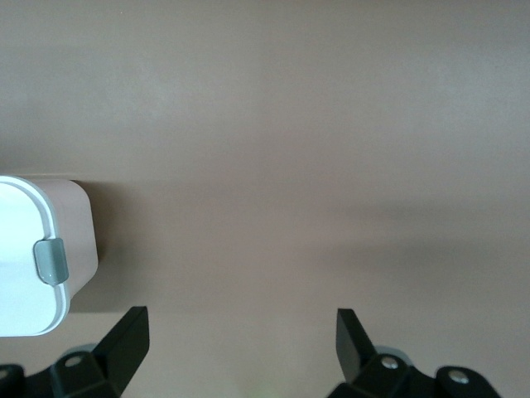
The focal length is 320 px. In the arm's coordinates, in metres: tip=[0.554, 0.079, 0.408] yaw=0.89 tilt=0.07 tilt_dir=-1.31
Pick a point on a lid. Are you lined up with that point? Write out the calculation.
Lid: pixel (34, 269)
Spot straight below the gripper: (268, 194)
Gap right in the picture ≈ -0.323 m
Gap up in the picture ≈ -0.083 m
Picture right, in the arm's axes = (cos(yaw), sin(yaw)) = (cos(0.89), sin(0.89)) = (0.629, 0.777)
Picture up, in the arm's axes = (-sin(yaw), cos(yaw)) = (-0.777, 0.629)
Move = gap right × picture right + gap up × picture up = -0.323 × (0.629, 0.777) + (-0.083) × (-0.777, 0.629) = (-0.139, -0.303) m
Goal = tip + move = (0.554, 0.079) + (-0.139, -0.303) = (0.415, -0.224) m
Length of the move = √((-0.139)² + (-0.303)²) = 0.333 m
Lined up (within 0.02 m)? 0.333 ≥ 0.02, so no
